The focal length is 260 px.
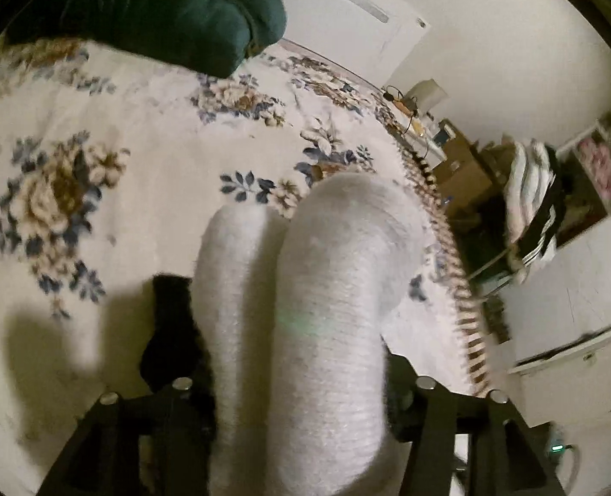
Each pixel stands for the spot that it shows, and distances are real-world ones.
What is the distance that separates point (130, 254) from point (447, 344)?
535mm

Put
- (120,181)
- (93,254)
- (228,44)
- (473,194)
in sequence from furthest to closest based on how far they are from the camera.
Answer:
(473,194), (228,44), (120,181), (93,254)

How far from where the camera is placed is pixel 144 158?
280 mm

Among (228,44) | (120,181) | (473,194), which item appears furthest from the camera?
(473,194)

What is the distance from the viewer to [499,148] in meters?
1.276

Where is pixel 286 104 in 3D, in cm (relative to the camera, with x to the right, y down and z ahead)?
(-4.2, -32.2, 52.3)

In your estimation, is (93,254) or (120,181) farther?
(120,181)

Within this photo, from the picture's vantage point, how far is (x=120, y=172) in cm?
25.3

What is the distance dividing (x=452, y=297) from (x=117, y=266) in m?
0.610

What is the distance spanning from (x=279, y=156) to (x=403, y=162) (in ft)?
1.420

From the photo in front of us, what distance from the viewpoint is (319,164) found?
1.560ft

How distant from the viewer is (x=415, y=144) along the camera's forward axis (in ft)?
3.850

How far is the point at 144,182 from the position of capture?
268 mm

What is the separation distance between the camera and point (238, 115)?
419 mm

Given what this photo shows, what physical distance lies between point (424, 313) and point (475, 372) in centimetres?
22.5

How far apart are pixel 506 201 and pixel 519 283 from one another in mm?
494

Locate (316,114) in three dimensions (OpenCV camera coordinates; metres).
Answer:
(0.028, -0.323, 0.574)

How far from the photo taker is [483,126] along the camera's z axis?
1.365 m

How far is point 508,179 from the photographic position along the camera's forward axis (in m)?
1.200

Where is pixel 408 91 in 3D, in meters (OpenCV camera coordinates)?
(0.572, -0.880, 1.193)

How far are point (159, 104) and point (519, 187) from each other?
1732 mm

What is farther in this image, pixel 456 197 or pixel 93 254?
pixel 456 197

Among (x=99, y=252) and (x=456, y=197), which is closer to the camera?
(x=99, y=252)
